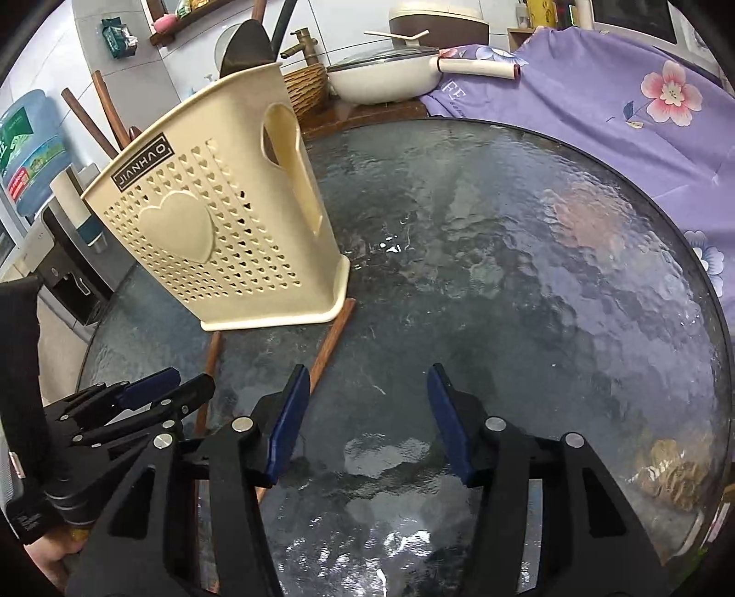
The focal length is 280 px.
How far are the surface at (272,320) and the surface at (333,144) from each other?
A: 37 cm
B: 25 cm
A
In terms of distance to the camera, which is greater: the surface at (438,228) or the surface at (456,427)?
A: the surface at (456,427)
B: the surface at (438,228)
B
I'd like the distance from the camera to the surface at (144,228).
A: 6 cm
B: 12 cm
B
I want to know how far the surface at (272,320) is from the camera.
A: 12 cm
B: 19 cm
C: 7 cm
B
From this vantage point, how far off is the surface at (333,144)?
A: 66 cm
B: 101 cm
C: 44 cm
D: 29 cm
C
